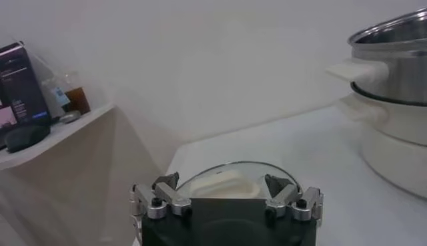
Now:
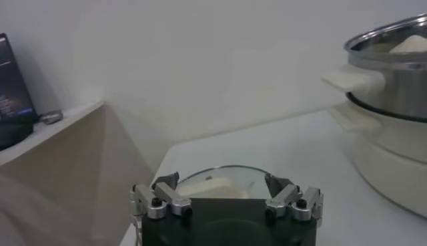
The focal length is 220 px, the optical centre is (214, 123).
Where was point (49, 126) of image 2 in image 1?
[66, 125]
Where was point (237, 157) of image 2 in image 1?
[246, 153]
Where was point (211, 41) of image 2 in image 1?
[218, 42]
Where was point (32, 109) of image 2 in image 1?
[46, 113]
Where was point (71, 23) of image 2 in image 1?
[83, 29]
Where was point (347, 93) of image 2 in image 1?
[352, 84]
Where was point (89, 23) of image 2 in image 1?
[101, 28]
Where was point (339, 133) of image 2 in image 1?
[346, 127]
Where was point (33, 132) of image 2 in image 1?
[50, 132]
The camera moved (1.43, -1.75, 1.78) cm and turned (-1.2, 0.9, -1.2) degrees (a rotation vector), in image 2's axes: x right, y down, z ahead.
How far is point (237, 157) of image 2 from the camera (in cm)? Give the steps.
Match in image 1: (246, 153)
Lens distortion: small
Corrected for the turn = (246, 153) rotated by (1.2, -0.9, 1.2) degrees = (242, 149)
Disparity in y = 149 - 157 = -8 px, too small to triangulate
Estimated depth ≈ 54.2 cm
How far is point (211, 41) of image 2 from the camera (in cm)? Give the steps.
Match in image 1: (218, 42)
Lens distortion: small
Corrected for the turn = (218, 42) rotated by (1.2, -0.9, 1.2) degrees = (216, 37)
Disparity in x = 216 - 211 = 5 px, too small to triangulate
Estimated depth ≈ 60.4 cm
